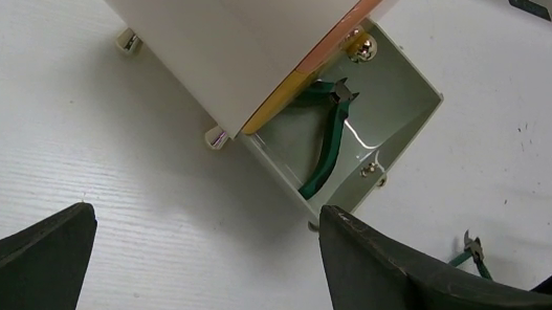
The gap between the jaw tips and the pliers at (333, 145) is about 26.0 cm.
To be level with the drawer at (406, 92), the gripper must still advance 23.4 cm.
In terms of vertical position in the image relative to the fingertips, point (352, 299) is further down.
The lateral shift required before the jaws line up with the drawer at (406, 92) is 18.9 cm right.
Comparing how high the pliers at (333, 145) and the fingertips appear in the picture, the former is higher.
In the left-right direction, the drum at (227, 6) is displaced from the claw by 0.9 cm right.
